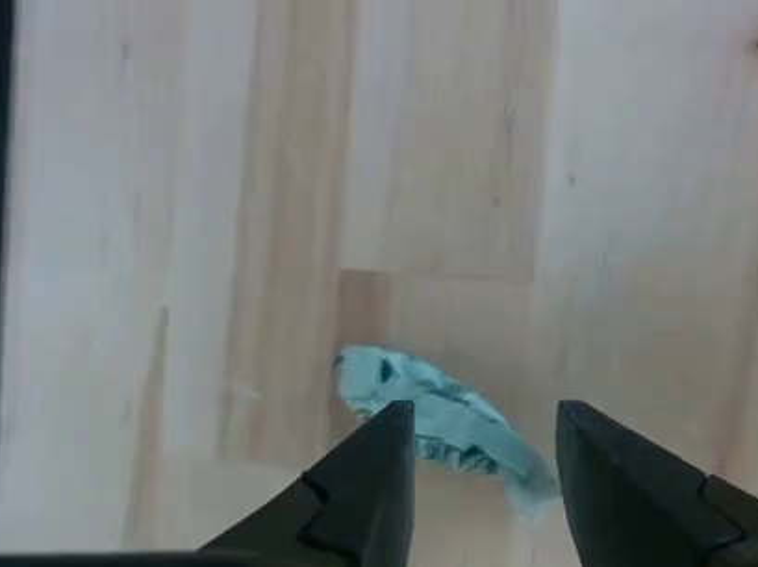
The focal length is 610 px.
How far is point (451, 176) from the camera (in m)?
0.129
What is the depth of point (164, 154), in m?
0.147
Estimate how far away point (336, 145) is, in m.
0.135
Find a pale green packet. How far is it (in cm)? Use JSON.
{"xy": [467, 438], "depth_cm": 12.0}
